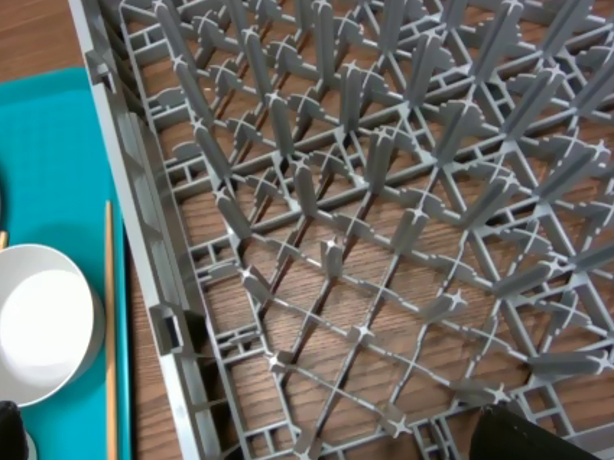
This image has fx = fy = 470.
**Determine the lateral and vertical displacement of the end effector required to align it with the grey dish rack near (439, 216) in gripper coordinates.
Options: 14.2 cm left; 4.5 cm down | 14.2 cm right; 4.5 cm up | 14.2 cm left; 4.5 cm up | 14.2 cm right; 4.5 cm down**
14.2 cm right; 4.5 cm down

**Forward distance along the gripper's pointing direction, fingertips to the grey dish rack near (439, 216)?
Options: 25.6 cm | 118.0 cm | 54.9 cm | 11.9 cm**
25.6 cm

